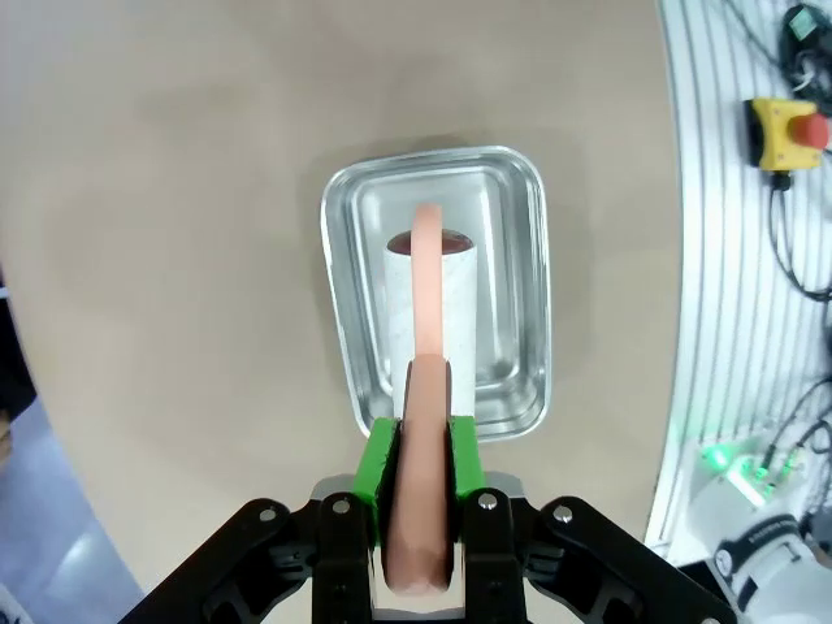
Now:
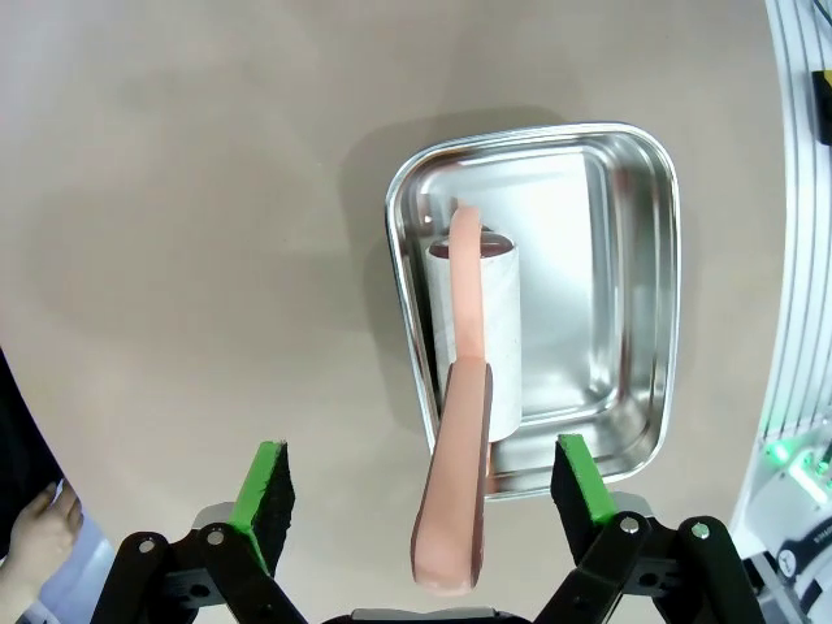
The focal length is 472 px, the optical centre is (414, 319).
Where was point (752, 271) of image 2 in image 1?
[644, 272]
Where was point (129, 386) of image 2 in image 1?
[121, 352]
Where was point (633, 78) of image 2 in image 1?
[531, 112]
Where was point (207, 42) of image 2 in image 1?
[201, 79]
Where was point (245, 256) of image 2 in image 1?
[221, 248]
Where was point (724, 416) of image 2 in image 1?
[628, 403]
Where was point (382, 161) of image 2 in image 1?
[328, 178]
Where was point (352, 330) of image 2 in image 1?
[302, 310]
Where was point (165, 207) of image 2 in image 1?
[162, 206]
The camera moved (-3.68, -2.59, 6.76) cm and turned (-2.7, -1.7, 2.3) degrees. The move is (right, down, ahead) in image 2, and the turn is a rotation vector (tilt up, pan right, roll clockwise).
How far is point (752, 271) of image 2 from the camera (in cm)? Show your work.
In image 1: (644, 272)
Lens distortion: too large to triangulate
Estimated depth ≈ 24.5 cm
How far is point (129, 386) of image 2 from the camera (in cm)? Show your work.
In image 1: (121, 352)
Lens distortion: too large to triangulate
Estimated depth ≈ 29.1 cm
